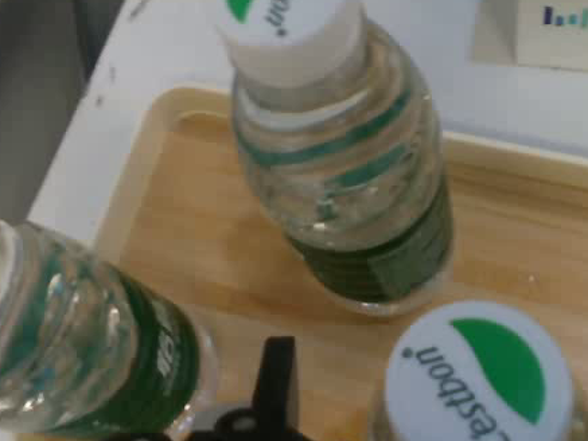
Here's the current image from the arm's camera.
How far away from the viewer does the spot at pixel x=355, y=331 sit? In cm, please. Answer in JSON.
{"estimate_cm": 34.2}
distance camera the spot at pixel x=80, y=162
In cm, please. Answer in JSON.
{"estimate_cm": 40.9}
is the spot at pixel x=575, y=73 nearer to camera compared to the spot at pixel x=23, y=338
Answer in JSON.
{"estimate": false}
Which has the larger distance to the camera, the spot at pixel x=229, y=15 or the spot at pixel x=381, y=280? Answer in JSON.
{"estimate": "spot at pixel x=381, y=280"}
Tell me how far into the scene the spot at pixel x=546, y=327 sits, measured from the camera. In cm, please. Answer in JSON.
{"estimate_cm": 32.2}
